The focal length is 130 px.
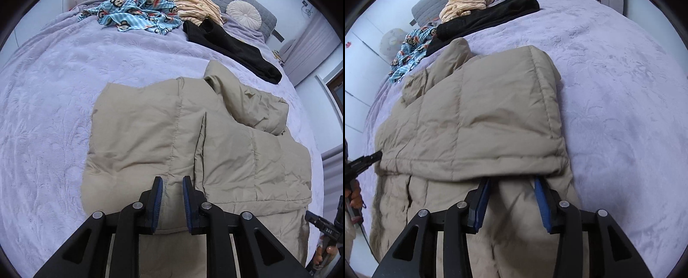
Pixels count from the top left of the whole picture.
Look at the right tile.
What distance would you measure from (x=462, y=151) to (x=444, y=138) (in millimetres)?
36

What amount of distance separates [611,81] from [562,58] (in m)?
0.089

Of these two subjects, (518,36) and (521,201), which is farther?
(518,36)

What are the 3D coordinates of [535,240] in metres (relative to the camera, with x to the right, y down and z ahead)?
(0.017, 0.089, 0.091)

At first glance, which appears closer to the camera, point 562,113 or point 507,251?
point 507,251

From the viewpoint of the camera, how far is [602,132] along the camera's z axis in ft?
0.432

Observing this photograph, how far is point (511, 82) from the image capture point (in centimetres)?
13.3

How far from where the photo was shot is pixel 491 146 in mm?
119

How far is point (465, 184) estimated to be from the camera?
13.0 cm

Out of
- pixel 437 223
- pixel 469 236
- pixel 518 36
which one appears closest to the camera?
pixel 437 223

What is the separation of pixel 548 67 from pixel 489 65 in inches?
2.99

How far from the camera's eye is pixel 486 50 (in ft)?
0.851

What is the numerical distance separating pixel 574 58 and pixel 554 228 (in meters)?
0.236

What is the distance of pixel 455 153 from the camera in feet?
0.426

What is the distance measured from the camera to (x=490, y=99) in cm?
13.4

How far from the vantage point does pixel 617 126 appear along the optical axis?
0.128 m

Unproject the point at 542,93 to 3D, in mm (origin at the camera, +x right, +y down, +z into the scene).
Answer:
(26, -44, 123)
